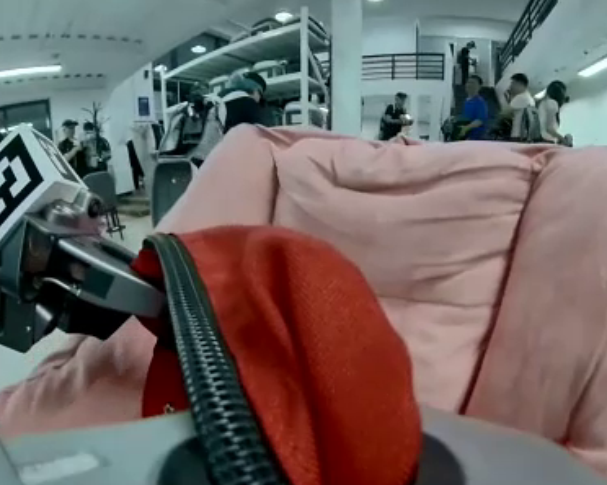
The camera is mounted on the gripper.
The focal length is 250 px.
The point at (299, 131) or the point at (196, 98): which one is nearer the camera?
=> the point at (299, 131)
Compute the depth of the pink beanbag chair at (505, 278) in camera coordinates.
=> 0.236m
How much farther than the point at (474, 268) is the point at (137, 206) from the camera?
=> 3.314m
Which one is more distant from the lens: the point at (431, 335) or the point at (446, 111)?
=> the point at (446, 111)
Less than 0.5m from the camera: is that where the point at (431, 271) is?
=> yep
